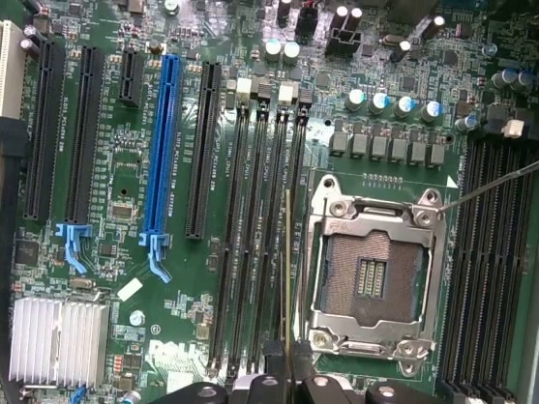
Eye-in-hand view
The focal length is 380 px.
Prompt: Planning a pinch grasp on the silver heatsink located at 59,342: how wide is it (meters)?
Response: 0.046 m

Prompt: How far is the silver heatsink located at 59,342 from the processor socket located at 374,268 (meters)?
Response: 0.168 m

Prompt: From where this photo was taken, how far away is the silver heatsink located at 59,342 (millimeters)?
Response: 192 mm

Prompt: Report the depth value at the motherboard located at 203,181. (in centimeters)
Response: 19.5 cm

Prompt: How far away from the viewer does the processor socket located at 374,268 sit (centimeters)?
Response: 20.4 cm

